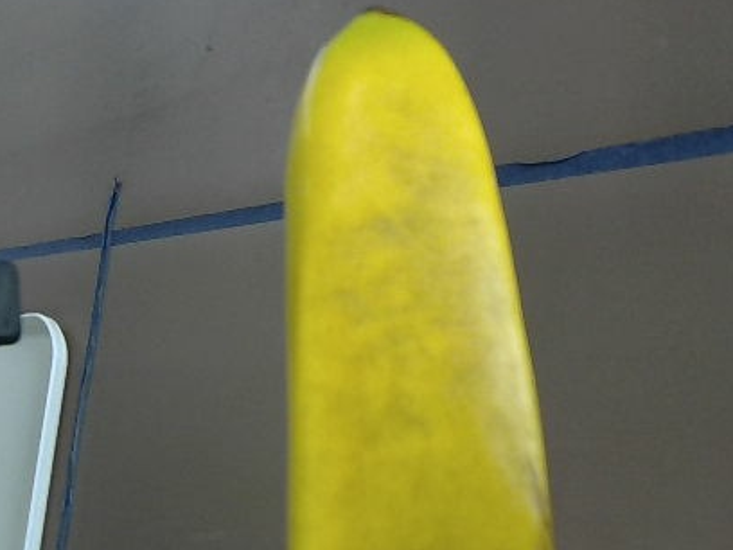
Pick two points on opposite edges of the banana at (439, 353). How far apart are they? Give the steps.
Real size ≈ 3.2 cm
Endpoints: (289, 359), (526, 351)
Size in the image = √((526 − 289)² + (359 − 351)²) = 237 px
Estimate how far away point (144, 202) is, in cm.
50.6
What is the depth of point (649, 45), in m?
0.315
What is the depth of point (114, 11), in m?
0.579
